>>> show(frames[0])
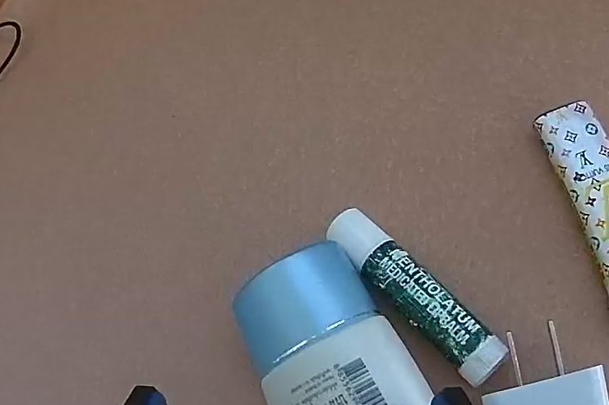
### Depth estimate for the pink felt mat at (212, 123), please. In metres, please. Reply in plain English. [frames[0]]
The pink felt mat at (212, 123) sits about 0.223 m away.

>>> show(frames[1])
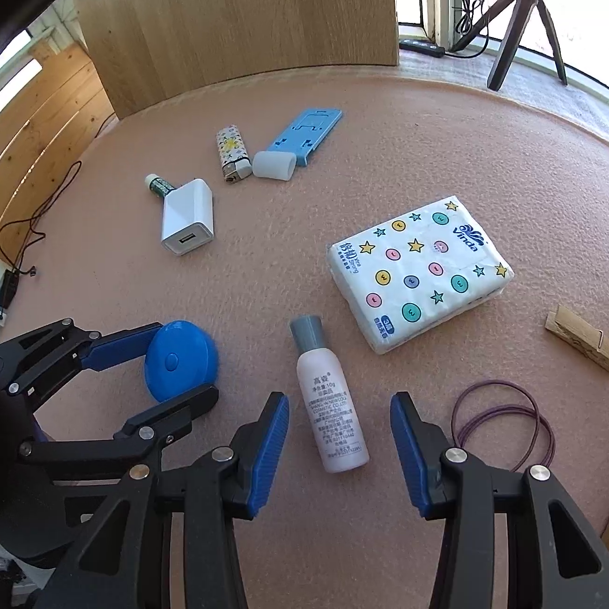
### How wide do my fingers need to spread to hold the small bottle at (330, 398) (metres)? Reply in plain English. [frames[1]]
About 0.020 m, judging by the image.

